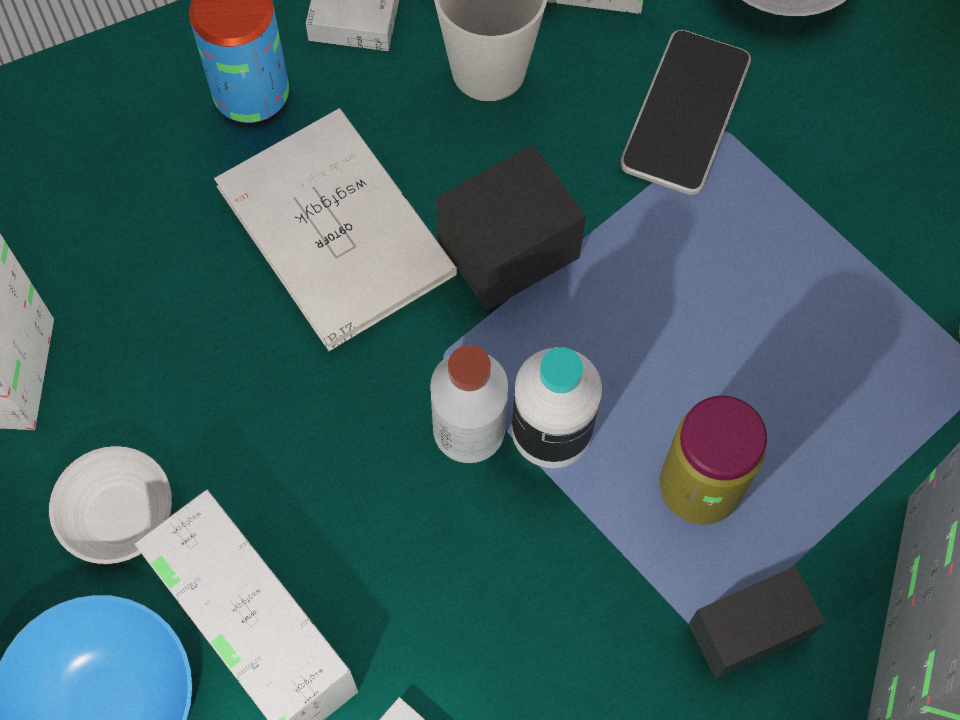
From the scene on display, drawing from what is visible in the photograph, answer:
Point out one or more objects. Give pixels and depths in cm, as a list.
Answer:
- block [755, 622]: 107.4 cm
- jar [713, 459]: 104.3 cm

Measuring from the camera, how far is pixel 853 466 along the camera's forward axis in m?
1.168

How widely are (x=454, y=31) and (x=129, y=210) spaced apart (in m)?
0.308

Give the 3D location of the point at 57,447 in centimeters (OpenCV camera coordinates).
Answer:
(-32.8, 6.8, 116.9)

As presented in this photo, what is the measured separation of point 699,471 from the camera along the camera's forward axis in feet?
3.446

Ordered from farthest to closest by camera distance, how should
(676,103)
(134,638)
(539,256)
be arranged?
(676,103), (539,256), (134,638)

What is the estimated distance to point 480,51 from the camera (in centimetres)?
120.2

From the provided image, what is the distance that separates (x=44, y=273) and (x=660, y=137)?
521 mm

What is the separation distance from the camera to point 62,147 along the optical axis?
1.269 metres

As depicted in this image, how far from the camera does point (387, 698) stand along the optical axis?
109.8 cm

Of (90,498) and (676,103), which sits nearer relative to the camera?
(90,498)

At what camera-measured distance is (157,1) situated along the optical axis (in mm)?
2191

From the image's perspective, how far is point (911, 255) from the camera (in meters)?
1.238

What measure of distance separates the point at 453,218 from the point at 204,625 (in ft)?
1.184

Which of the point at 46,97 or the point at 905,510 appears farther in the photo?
the point at 46,97

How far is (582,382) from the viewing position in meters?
1.072

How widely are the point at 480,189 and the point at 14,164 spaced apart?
402 millimetres

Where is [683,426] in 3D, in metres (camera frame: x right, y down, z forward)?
(0.142, 0.046, 1.053)
